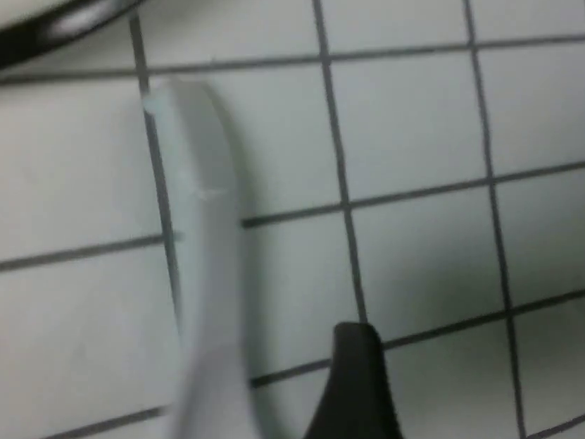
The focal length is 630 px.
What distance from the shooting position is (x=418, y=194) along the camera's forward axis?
183 millimetres

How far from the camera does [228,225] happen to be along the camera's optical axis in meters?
0.158

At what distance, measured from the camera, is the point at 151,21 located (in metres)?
0.152

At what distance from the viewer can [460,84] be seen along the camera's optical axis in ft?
0.623

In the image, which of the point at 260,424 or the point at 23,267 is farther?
the point at 260,424

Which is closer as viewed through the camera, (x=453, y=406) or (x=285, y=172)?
(x=285, y=172)

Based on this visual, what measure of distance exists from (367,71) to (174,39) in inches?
2.15

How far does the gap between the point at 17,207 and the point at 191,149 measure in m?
0.042

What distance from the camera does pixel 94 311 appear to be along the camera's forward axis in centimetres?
14.4

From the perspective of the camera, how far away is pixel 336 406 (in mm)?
91

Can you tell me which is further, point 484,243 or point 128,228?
point 484,243

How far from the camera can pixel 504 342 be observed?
0.196 metres

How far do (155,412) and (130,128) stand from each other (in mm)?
67

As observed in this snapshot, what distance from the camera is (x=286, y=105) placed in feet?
0.545

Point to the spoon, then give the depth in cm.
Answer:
(202, 234), 15.5 cm

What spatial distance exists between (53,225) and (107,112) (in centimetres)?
2.9

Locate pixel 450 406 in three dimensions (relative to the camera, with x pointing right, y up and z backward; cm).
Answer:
(4.6, -5.4, -18.7)

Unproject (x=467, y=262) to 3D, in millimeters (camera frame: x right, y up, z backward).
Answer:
(52, -13, -190)
